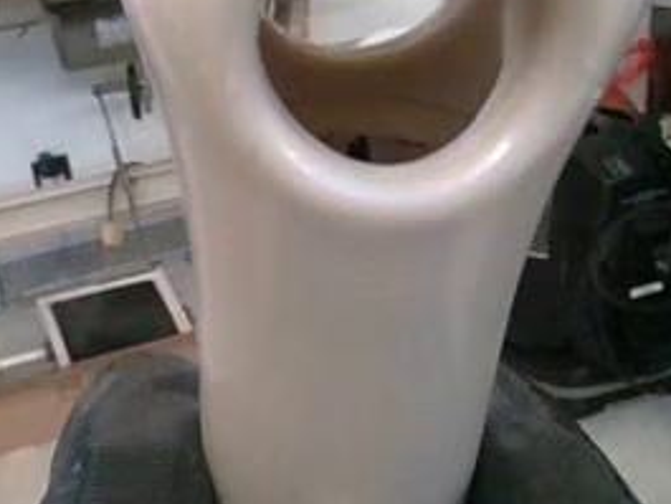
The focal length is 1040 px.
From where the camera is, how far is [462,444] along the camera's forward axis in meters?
0.07

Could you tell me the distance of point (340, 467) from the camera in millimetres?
69

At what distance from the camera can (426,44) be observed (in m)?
0.07

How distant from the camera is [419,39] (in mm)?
72

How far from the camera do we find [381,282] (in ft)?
0.20

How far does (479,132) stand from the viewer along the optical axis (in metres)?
0.06

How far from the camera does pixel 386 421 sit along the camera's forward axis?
0.220 feet

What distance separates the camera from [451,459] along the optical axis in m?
0.07
